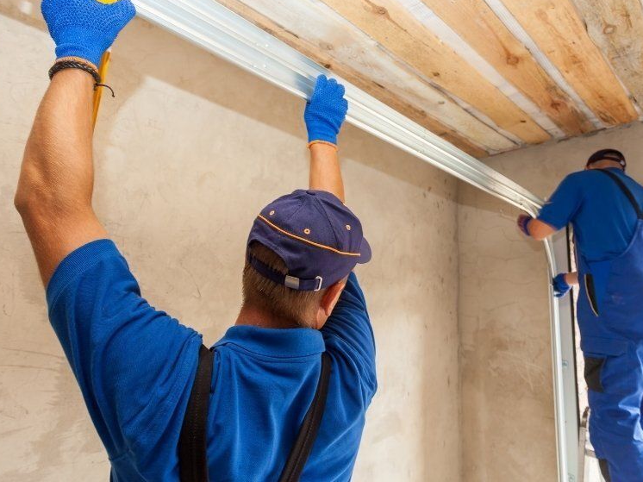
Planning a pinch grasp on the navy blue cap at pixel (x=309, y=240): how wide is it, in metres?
0.166m

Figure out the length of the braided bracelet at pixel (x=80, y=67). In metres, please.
0.090m

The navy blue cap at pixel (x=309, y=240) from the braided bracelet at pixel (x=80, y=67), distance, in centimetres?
40.2cm

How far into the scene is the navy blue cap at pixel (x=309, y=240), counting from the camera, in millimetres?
748mm

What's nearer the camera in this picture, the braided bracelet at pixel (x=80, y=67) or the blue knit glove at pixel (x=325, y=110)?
The braided bracelet

